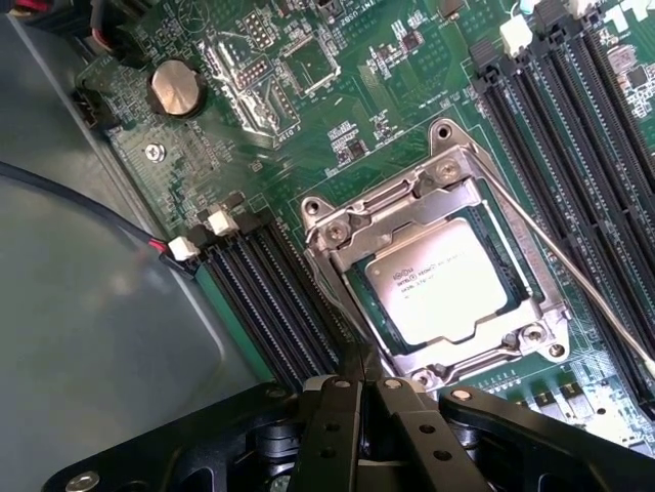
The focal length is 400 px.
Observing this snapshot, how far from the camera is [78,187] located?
14.9cm

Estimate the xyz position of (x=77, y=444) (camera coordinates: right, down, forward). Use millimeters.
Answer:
(-66, 51, 106)

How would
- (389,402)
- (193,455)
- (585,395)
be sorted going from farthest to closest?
(585,395)
(389,402)
(193,455)

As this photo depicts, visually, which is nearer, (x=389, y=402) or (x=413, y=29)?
(x=389, y=402)

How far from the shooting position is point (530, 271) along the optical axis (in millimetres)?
149

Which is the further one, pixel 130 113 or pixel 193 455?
pixel 130 113

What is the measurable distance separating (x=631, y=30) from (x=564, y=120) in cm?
3.2

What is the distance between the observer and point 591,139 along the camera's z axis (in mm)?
135

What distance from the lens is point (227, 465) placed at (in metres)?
0.091

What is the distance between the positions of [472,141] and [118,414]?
5.77 inches

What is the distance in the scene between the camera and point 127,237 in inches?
6.25

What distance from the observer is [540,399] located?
16.2 cm

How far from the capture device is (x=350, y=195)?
158 mm

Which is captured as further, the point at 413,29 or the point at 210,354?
the point at 210,354

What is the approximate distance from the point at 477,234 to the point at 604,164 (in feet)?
0.155

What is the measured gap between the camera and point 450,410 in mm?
101

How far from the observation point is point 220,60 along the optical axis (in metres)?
0.155

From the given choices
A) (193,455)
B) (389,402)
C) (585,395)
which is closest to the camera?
(193,455)

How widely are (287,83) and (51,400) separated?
12.7cm

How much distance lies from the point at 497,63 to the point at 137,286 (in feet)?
0.490

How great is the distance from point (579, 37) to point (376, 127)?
7.0 centimetres

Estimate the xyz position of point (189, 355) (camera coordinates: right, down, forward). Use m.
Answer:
(-0.054, 0.041, 0.159)

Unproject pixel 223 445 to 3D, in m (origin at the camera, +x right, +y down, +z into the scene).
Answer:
(-0.023, 0.043, 0.089)
